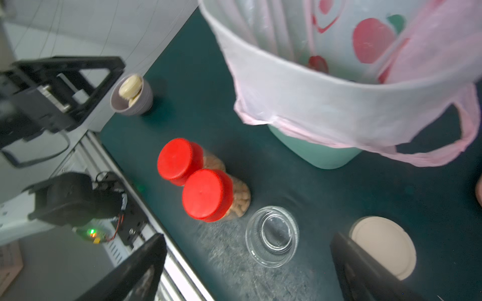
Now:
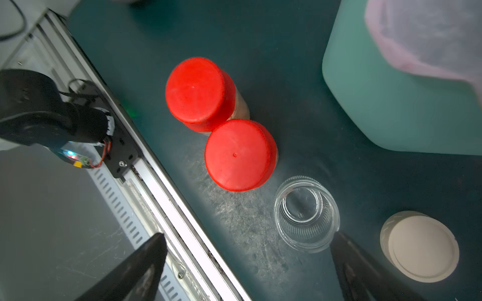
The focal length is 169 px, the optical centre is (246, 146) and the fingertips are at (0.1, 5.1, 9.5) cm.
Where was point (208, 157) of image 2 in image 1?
[184, 200]
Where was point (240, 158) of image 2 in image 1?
[203, 194]
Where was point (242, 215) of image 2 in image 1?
[231, 255]
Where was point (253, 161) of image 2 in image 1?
[212, 193]
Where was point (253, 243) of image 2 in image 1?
[244, 282]
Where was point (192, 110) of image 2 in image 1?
[173, 170]
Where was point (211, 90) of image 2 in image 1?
[184, 154]
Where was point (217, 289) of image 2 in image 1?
out of view
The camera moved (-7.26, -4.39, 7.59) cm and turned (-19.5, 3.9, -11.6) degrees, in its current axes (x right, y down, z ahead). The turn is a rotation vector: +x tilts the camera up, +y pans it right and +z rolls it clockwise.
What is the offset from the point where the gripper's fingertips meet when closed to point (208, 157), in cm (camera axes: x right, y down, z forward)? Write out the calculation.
Match in image 1: (184, 200)
Lens distortion: small
With the camera's turn undone = (184, 200) rotated by (19.5, -3.9, 11.6) degrees = (169, 127)
Disparity in x = 169 - 208 = -39 px
Pixels from centre = 169 - 246 = -77 px
Depth = (focal length * move right - pixels from centre * move ahead) / disparity = (169 * (-7.26) - (-77) * 7.59) / (-39) = (-1226.94 - (-584.43)) / (-39) = -642.51 / (-39) = 16.5 cm
Right of the camera = (x - centre x) * depth / focal length = (208 - 246) * 16.5 / 169 = -3.7 cm
Down from the camera = (y - centre y) * depth / focal length = (157 - 146) * 16.5 / 169 = 1.1 cm
Offset = (right, down, depth) - fingertips = (-3.7, 1.1, 16.5) - (0.1, 5.1, 9.5) = (-3.8, -4.0, 7.0) cm
Between the fingers? no
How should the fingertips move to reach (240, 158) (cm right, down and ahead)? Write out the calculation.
Match in image 1: (203, 194)
Lens distortion: small
With the camera's turn undone = (203, 194) rotated by (19.5, -3.9, 11.6) degrees = (189, 125)
Disparity in x = 189 - 240 = -51 px
Pixels from centre = 189 - 246 = -57 px
Depth = (focal length * move right - pixels from centre * move ahead) / disparity = (169 * (-7.26) - (-57) * 7.59) / (-51) = (-1226.94 - (-432.63)) / (-51) = -794.31 / (-51) = 15.6 cm
Right of the camera = (x - centre x) * depth / focal length = (240 - 246) * 15.6 / 169 = -0.6 cm
Down from the camera = (y - centre y) * depth / focal length = (158 - 146) * 15.6 / 169 = 1.1 cm
Offset = (right, down, depth) - fingertips = (-0.6, 1.1, 15.6) - (0.1, 5.1, 9.5) = (-0.7, -4.0, 6.1) cm
Between the fingers? no
